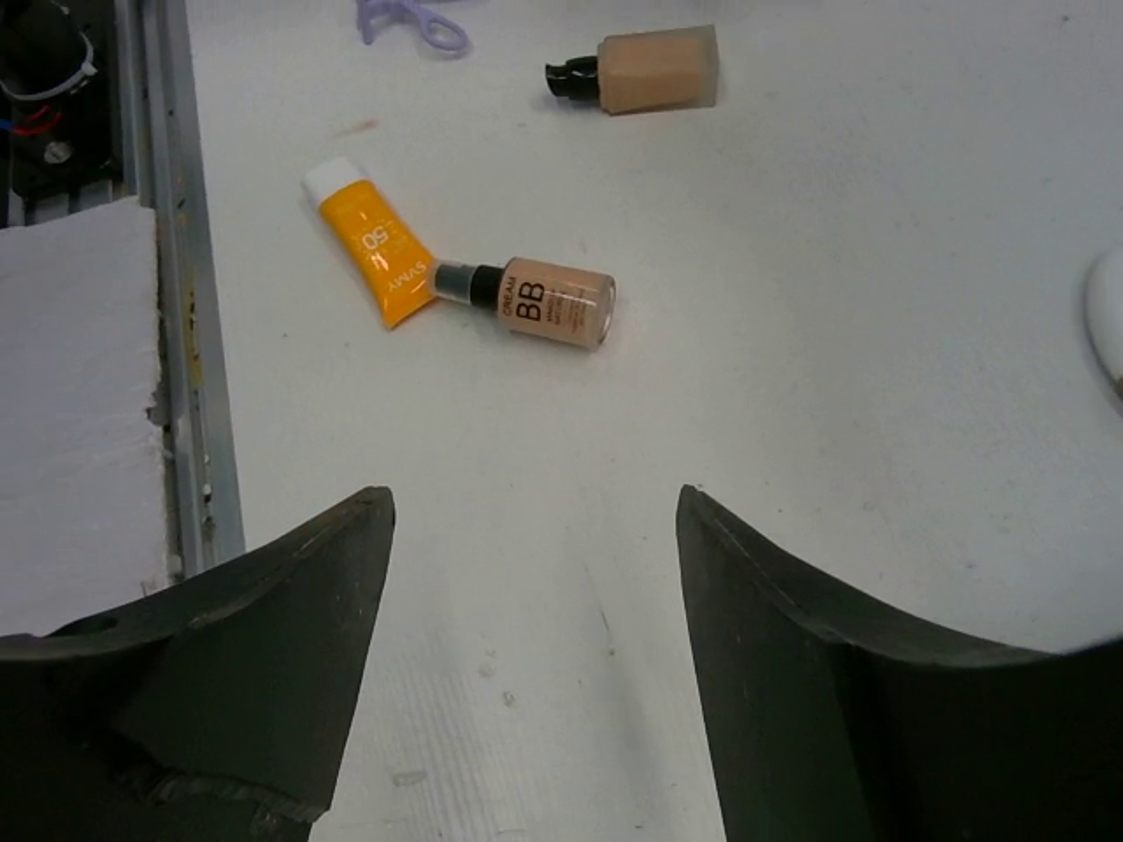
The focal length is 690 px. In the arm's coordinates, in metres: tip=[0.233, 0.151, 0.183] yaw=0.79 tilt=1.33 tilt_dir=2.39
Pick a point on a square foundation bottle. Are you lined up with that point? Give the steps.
Square foundation bottle: at (650, 71)
Spot straight below the gripper: (577, 632)
Gap right in the picture ≈ 0.042 m
Gap up in the picture ≈ 0.305 m
Picture right, in the arm's axes = (cos(yaw), sin(yaw)) = (cos(0.79), sin(0.79)) = (0.704, 0.710)
Picture up, in the arm's axes = (-sin(yaw), cos(yaw)) = (-0.710, 0.704)
Move = gap right × picture right + gap up × picture up = 0.042 × (0.704, 0.710) + 0.305 × (-0.710, 0.704) = (-0.187, 0.245) m
New position = tip + move = (0.233, 0.151) + (-0.187, 0.245) = (0.046, 0.396) m
Distance to move = √((-0.187)² + 0.245²) = 0.308 m
Lined up (within 0.02 m)? 0.308 ≥ 0.02, so no
